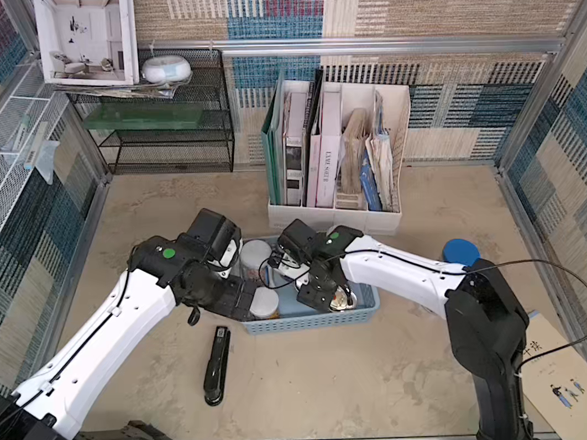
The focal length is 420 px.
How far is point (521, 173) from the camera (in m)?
1.195
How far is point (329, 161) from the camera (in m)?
0.977
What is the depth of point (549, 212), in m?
1.067
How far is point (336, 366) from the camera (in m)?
0.869
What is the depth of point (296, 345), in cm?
89.5
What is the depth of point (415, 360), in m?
0.882
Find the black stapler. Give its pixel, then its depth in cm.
(215, 376), 81.9 cm
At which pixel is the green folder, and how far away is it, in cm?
(272, 131), 86.7 cm
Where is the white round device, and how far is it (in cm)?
(162, 69), 87.6 cm
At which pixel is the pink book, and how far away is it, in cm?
(324, 161), 97.7 cm
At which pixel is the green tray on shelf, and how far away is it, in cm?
(161, 116), 104.1 cm
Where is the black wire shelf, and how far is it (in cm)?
(176, 116), 104.8 cm
